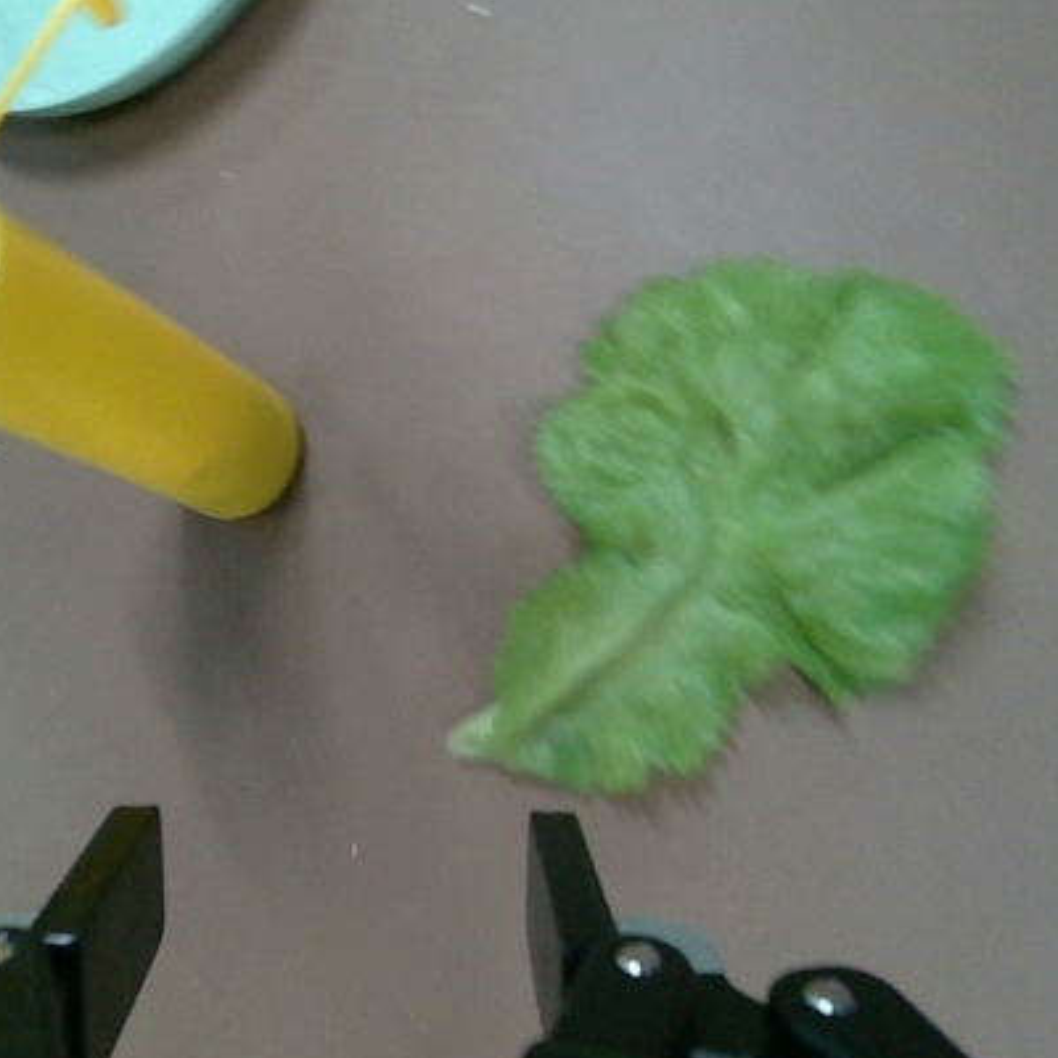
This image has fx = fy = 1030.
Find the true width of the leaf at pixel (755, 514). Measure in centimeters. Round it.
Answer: approximately 10 cm
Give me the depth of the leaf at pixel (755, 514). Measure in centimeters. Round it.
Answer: approximately 27 cm
